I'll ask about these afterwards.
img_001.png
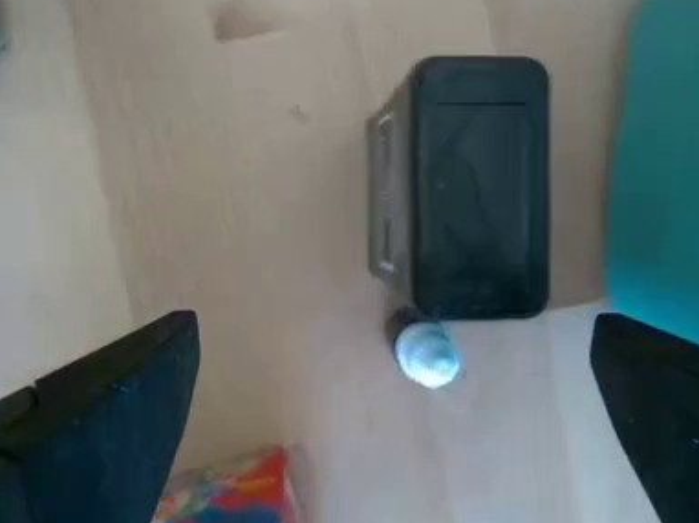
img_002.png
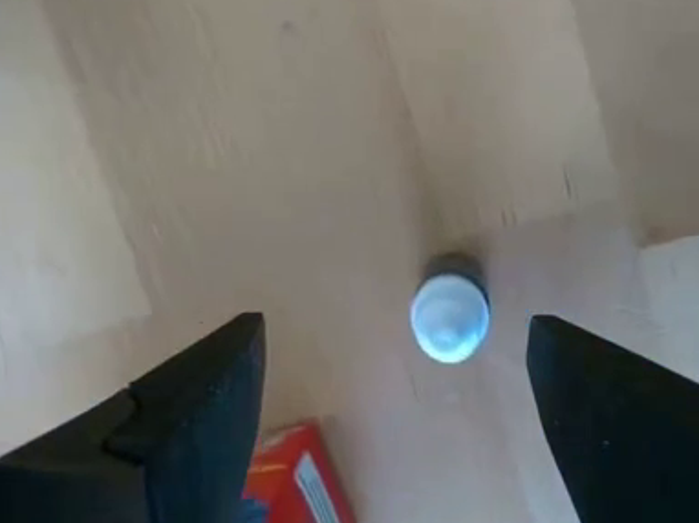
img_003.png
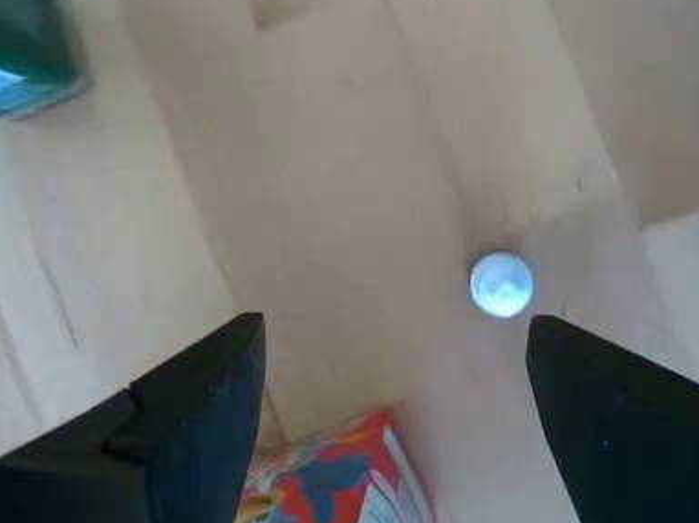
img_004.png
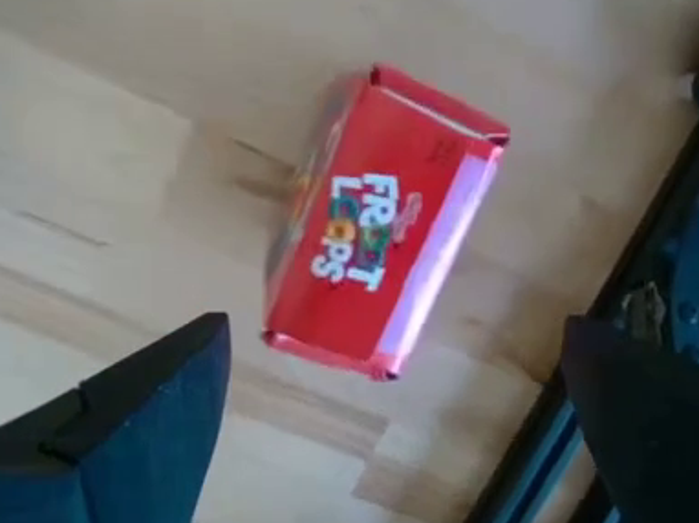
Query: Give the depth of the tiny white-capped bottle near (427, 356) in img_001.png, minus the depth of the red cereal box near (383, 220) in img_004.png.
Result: 2.9 cm
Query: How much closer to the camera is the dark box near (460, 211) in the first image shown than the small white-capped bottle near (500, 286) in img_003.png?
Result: 4.3 cm
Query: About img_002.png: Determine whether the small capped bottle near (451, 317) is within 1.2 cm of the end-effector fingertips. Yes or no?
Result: no
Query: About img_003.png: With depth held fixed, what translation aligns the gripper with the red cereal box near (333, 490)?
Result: 1.4 cm to the left, then 6.0 cm down
